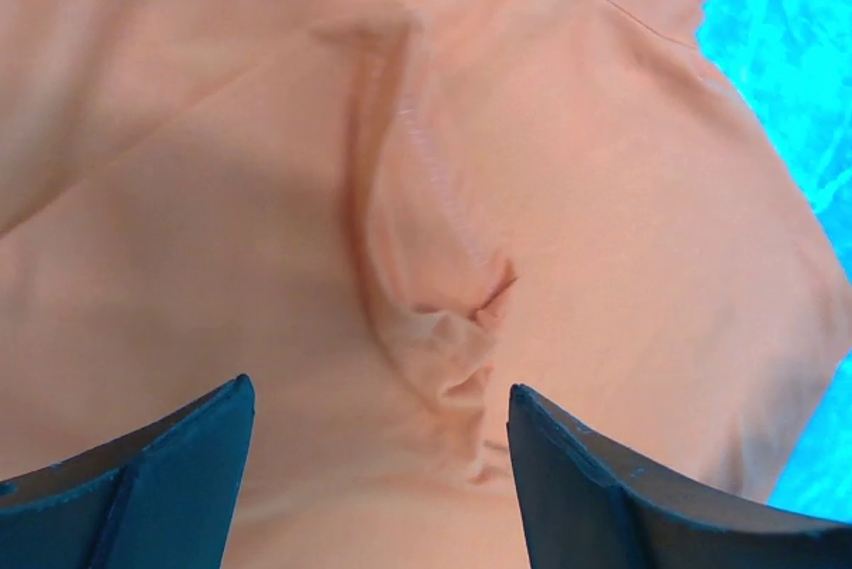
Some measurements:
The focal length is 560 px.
[request] In gripper-forward terms, how far away is the orange cloth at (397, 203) from the tips, in cm? Digits only.
[reply] 8.4
[request] Where is the orange cloth left-right relative to the gripper fingers, and how far, in cm?
[reply] right: 0.4
